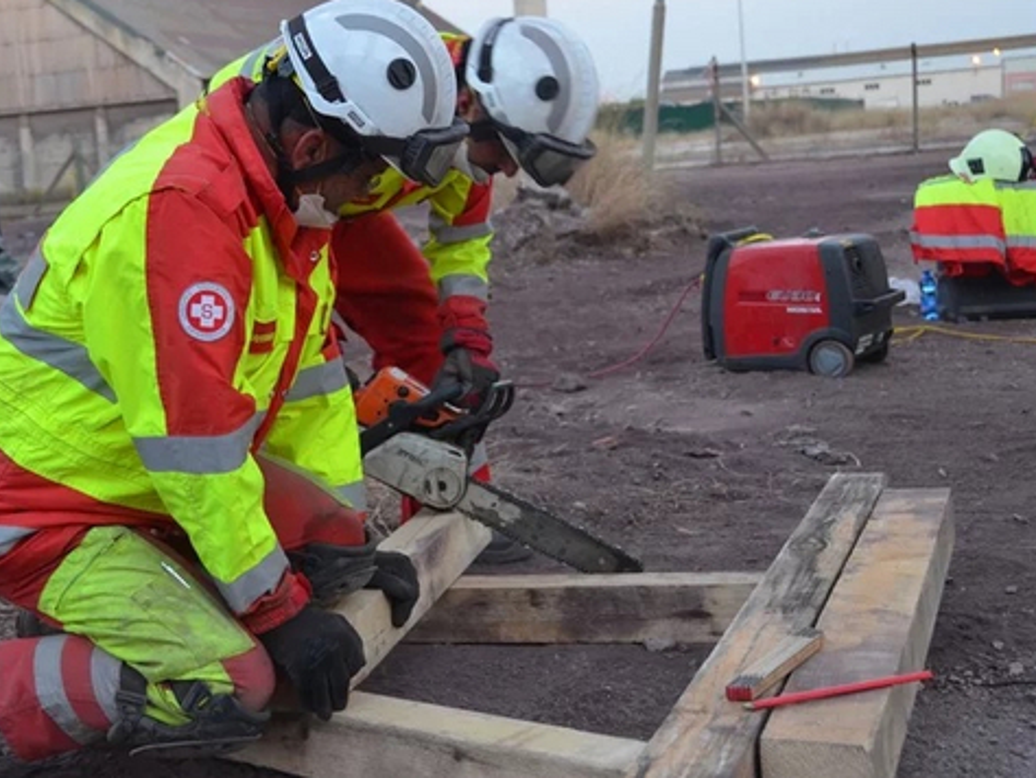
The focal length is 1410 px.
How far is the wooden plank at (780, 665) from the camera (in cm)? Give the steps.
Edge pixels: (732, 701), (820, 630)
True size: about 19.9 cm
Apparent size = sqrt((820 - 732)^2 + (701 - 630)^2) = 113 px
Depth = focal length * true size / apparent size = 1410 * 19.9 / 113 = 248.3 cm
